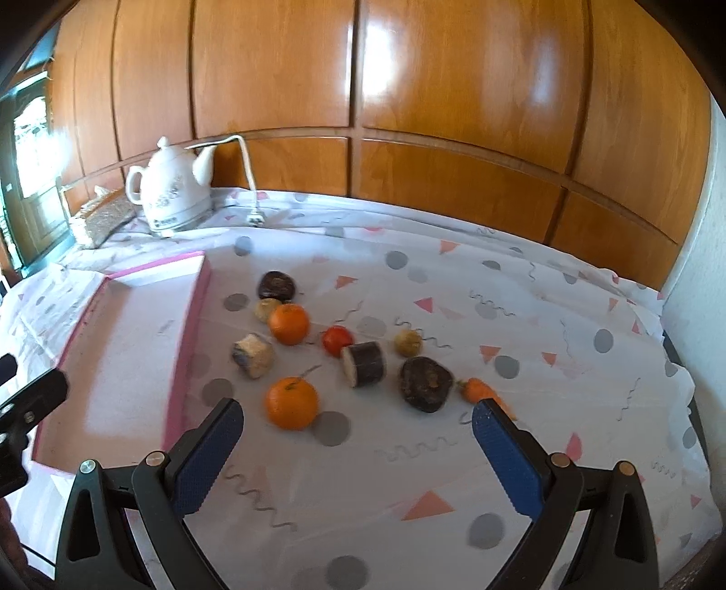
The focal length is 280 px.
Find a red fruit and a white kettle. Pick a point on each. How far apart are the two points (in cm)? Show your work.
Red fruit: at (336, 336), depth ~ 25.4 cm
White kettle: at (175, 199), depth ~ 40.9 cm
Difference across the image ~ 39.9 cm
Depth difference = 40.9 - 25.4 = 15.5 cm
Straight-line distance = sqrt(difference across the image**2 + depth difference**2) = sqrt(39.9**2 + 15.5**2) = 42.8 cm
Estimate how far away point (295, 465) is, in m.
0.181
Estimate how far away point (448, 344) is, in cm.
28.3
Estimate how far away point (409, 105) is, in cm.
35.1
